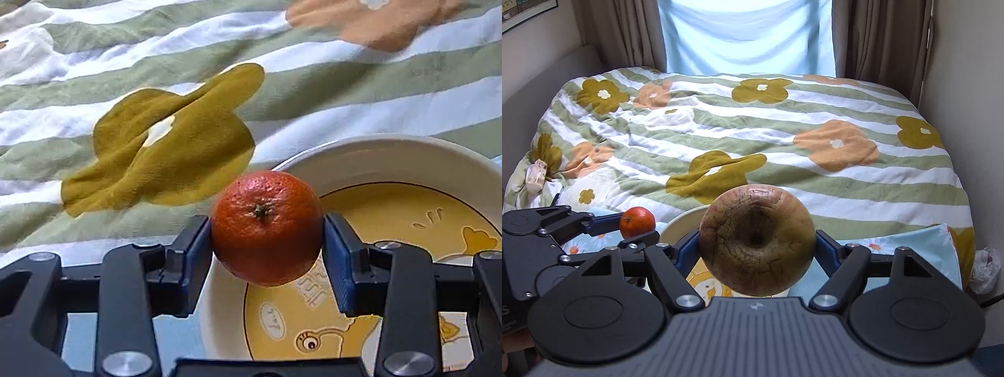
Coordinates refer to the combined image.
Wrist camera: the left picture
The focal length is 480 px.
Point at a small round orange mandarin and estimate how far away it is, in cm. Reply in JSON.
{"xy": [267, 227], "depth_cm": 13.3}
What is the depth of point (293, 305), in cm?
25.3
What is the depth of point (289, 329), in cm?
24.3
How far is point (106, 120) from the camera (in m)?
0.66
